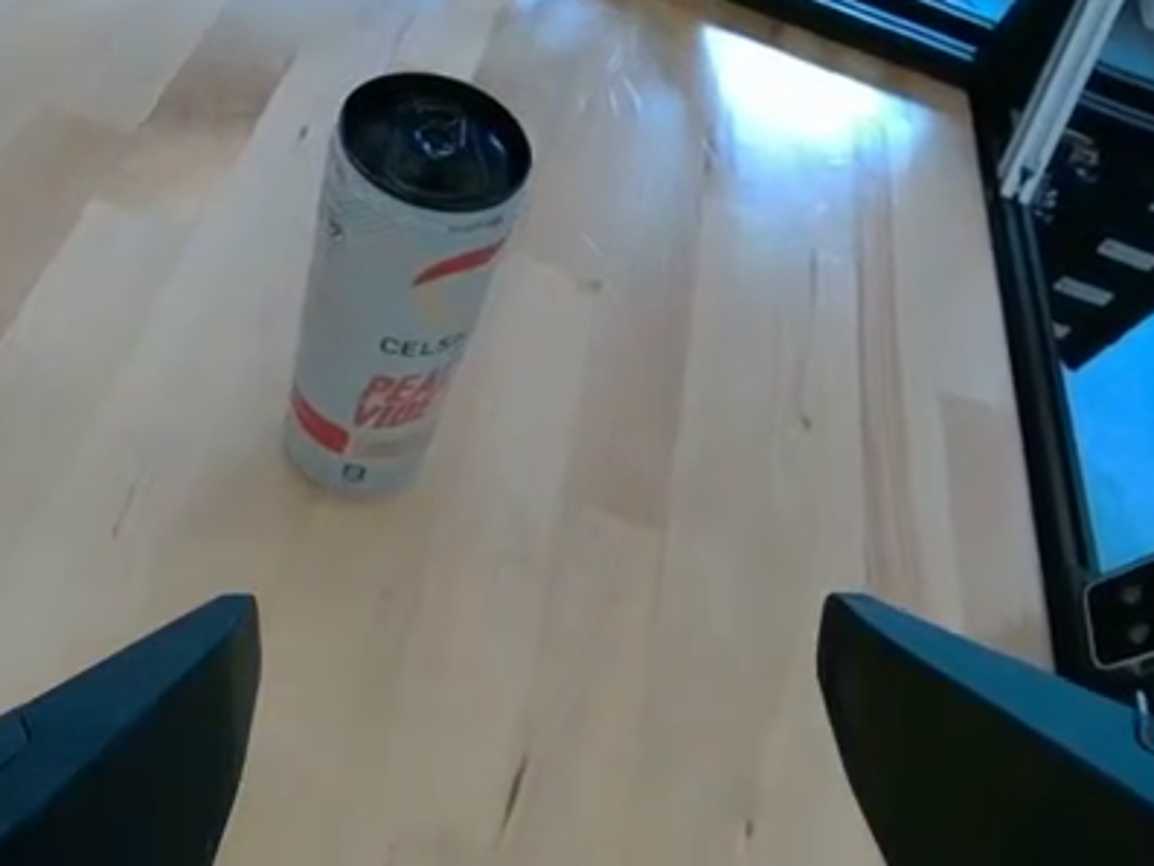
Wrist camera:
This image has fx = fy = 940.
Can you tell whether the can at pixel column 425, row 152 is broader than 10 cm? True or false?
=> false
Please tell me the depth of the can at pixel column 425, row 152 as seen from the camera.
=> Somewhere near 25.6 cm.
